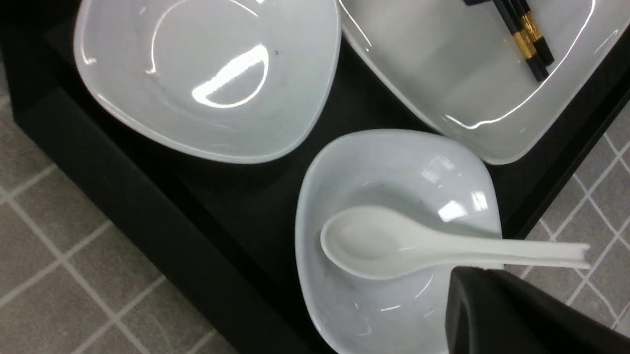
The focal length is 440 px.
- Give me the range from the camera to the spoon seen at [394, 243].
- 258 mm.
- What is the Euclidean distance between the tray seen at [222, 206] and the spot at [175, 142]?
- 47 mm.
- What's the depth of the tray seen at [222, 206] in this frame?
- 243 mm.
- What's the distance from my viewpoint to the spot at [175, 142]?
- 212 mm.
